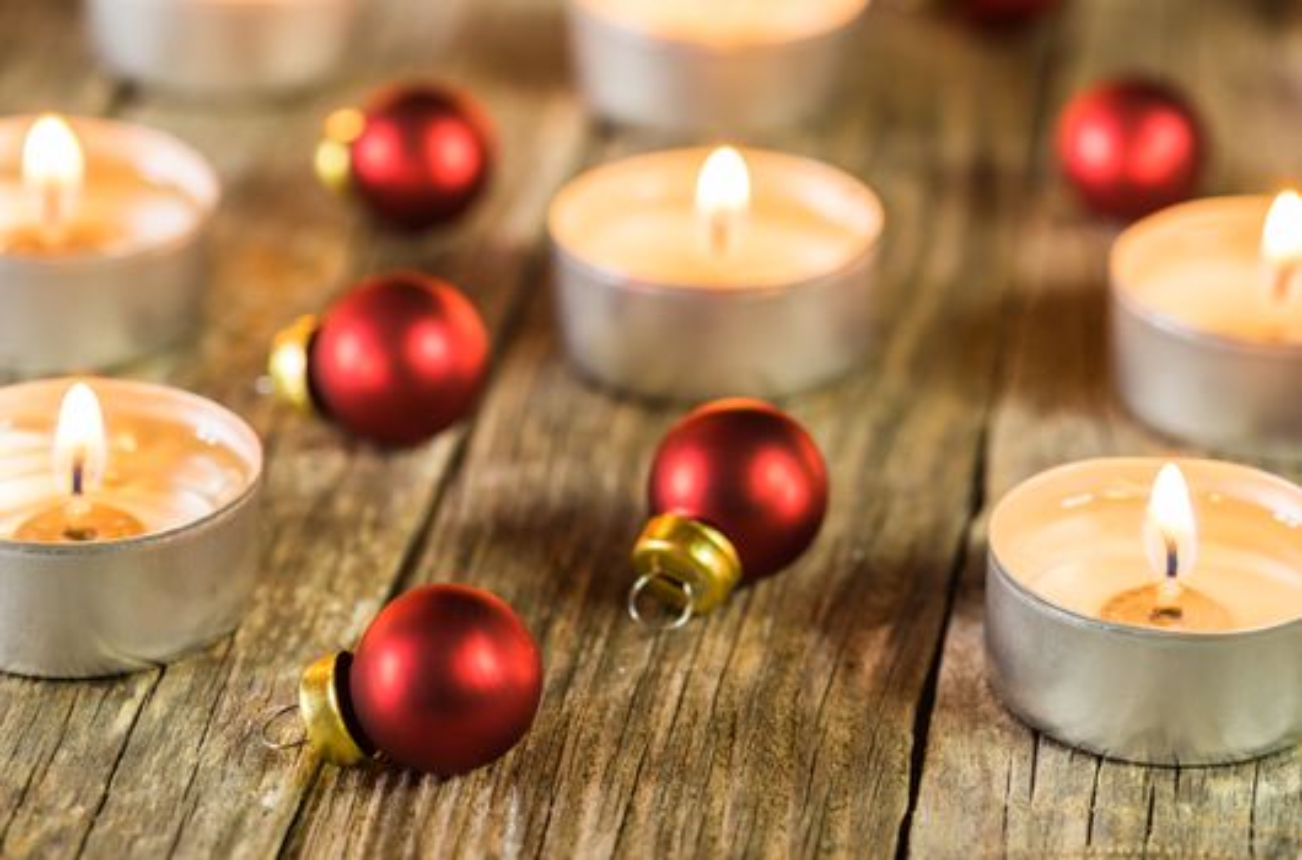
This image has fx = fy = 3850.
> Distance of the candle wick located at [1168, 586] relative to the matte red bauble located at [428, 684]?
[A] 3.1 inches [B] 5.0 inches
A
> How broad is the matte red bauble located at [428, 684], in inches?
0.7 inches
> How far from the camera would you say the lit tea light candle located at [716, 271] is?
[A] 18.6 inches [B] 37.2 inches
A
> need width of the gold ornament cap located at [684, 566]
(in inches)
0.4 inches
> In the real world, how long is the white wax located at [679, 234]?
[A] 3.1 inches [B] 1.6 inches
B
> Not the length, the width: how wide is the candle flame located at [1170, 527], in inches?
0.2 inches
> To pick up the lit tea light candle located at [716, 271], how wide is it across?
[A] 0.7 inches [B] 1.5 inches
B
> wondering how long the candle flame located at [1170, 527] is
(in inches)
0.5 inches
